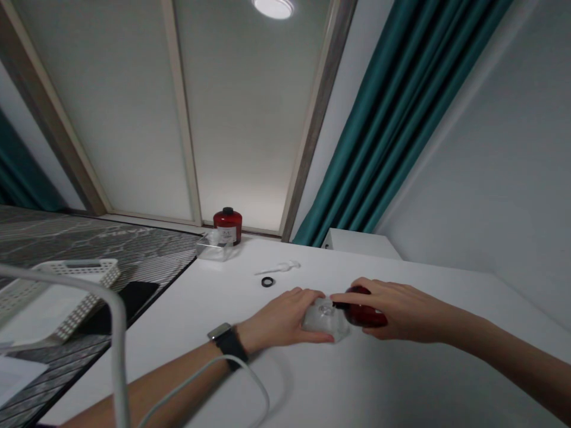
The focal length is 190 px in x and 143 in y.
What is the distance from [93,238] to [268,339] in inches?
36.50

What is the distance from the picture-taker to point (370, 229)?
1331mm

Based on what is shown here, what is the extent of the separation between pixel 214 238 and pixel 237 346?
0.291 metres

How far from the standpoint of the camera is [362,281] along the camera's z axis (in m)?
0.298

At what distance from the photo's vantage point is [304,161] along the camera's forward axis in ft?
3.930

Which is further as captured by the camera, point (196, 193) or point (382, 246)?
point (196, 193)

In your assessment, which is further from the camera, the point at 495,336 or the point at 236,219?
the point at 236,219

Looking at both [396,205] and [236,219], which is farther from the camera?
[396,205]

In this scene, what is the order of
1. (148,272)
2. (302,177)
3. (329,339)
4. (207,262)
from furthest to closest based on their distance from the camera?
1. (302,177)
2. (148,272)
3. (207,262)
4. (329,339)

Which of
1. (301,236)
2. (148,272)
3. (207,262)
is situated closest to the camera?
(207,262)

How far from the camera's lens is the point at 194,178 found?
5.099 feet

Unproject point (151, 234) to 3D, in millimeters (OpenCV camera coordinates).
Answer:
(-585, 122, 866)

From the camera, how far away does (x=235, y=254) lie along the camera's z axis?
0.514m

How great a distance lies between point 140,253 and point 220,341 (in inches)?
26.85

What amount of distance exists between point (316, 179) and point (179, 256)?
0.906m

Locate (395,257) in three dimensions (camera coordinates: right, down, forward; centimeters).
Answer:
(68.0, 35.5, 109.8)

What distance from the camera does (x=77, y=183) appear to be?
1700mm

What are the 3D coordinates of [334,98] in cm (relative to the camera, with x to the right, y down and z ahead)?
(25.1, -76.8, 93.9)

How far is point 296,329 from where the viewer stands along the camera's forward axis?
0.949 ft

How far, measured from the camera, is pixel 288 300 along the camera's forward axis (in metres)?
0.330

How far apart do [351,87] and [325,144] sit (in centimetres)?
33.4

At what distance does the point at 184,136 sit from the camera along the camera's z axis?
1303 mm

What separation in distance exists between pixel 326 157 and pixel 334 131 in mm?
174
